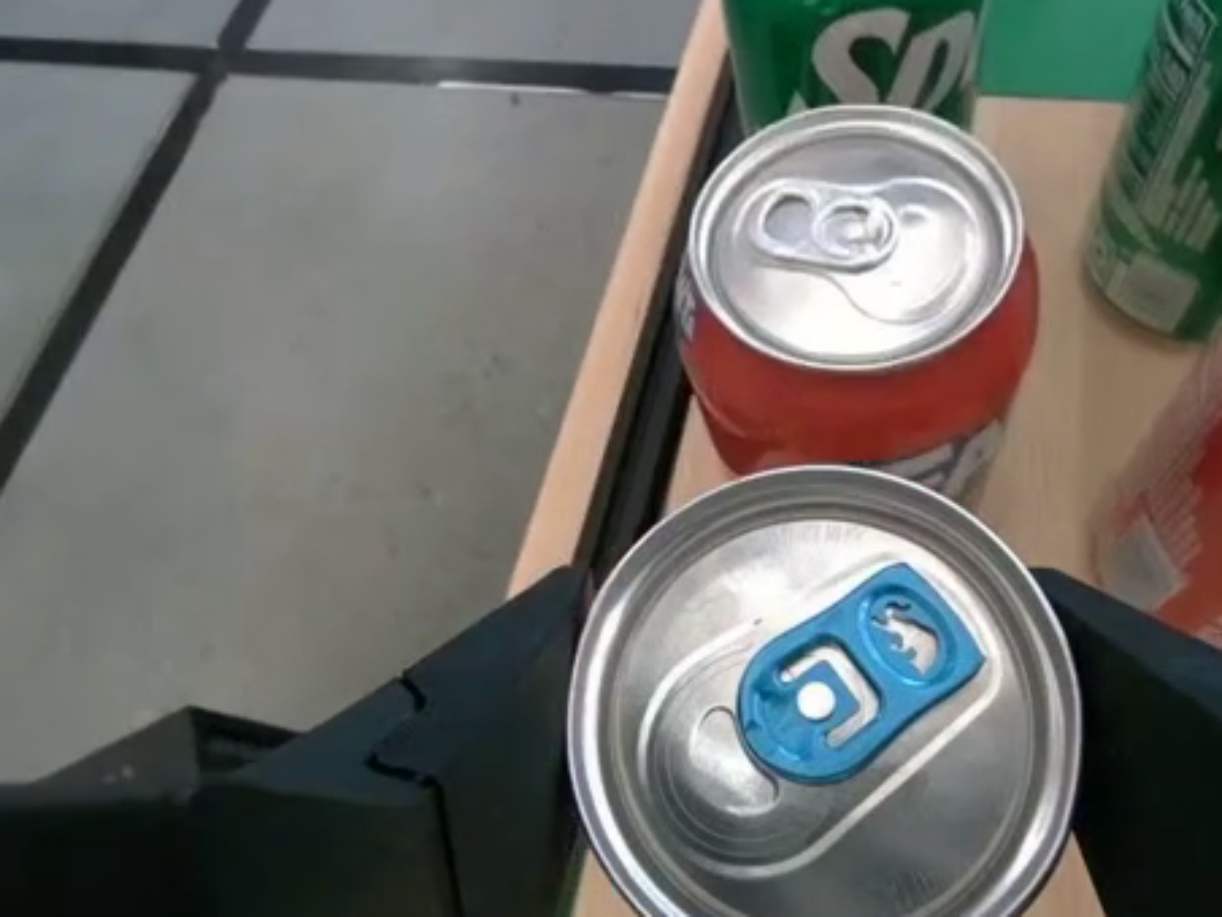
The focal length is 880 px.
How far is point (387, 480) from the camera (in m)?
1.313
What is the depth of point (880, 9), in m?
0.196
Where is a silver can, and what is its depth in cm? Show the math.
Location: (823, 696)
Edges: (571, 701), (1077, 701)
Size in the image = 1077 - 571 = 506 px
Actual size ≈ 5.2 cm
Depth = focal length · actual size / size in the image = 880 · 5.2 / 506 = 9.0 cm
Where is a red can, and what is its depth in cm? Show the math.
Location: (861, 269)
Edges: (681, 274), (1036, 315)
Size in the image = √((1036 - 681)² + (315 - 274)²) = 357 px
Actual size ≈ 6.2 cm
Depth = focal length · actual size / size in the image = 880 · 6.2 / 357 = 15.3 cm
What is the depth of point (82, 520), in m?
1.356
